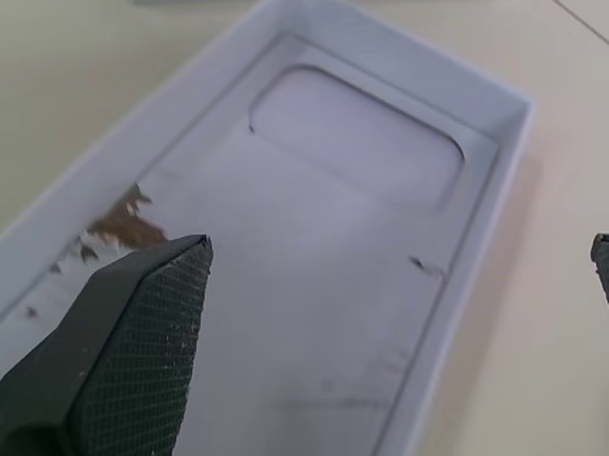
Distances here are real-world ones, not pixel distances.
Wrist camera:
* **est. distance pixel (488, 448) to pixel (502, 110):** 0.119 meters
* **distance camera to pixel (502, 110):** 0.200 meters
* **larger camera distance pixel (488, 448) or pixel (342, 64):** Pixel (342, 64)
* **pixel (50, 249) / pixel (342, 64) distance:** 0.126 meters
